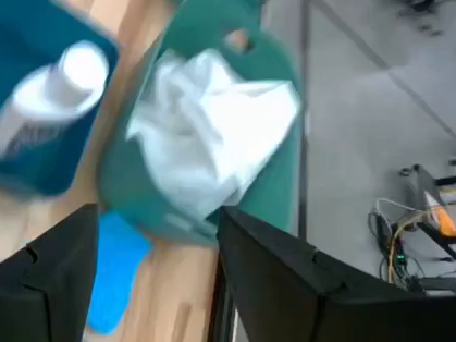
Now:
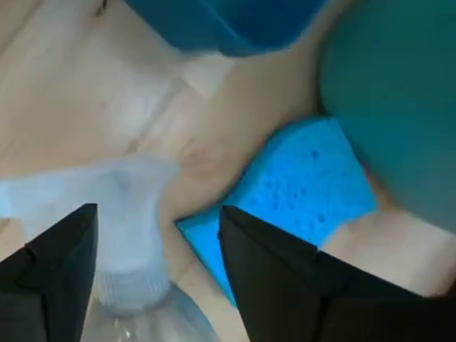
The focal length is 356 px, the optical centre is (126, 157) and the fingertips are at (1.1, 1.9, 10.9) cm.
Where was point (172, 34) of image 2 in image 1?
[16, 196]
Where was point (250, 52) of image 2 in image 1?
[55, 195]
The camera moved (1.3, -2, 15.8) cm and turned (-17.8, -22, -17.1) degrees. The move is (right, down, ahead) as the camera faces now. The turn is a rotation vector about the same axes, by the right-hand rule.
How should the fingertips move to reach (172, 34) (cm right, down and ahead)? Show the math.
Match in image 1: (16, 196)
Lens distortion: small
Without the rotation = (16, 196) rotated by (17.8, 22, 17.1) degrees = (165, 72)
Shift in y = 72 - 34 = 38 px
Pixels from centre = 72 - 157 = -85 px
Depth = (focal length * move down - pixels from centre * move ahead) / shift = (356 * (-2) - (-85) * 15.8) / 38 = (-712 - (-1343)) / 38 = 631 / 38 = 16.6 cm
Right of the camera = (x - centre x) * depth / focal length = (172 - 126) * 16.6 / 356 = 2.1 cm
Down from the camera = (y - centre y) * depth / focal length = (34 - 157) * 16.6 / 356 = -5.7 cm
Offset = (right, down, depth) - fingertips = (2.1, -5.7, 16.6) - (1.1, 1.9, 10.9) = (1.0, -7.6, 5.7) cm
If I closed now, would that point be between the fingertips? no
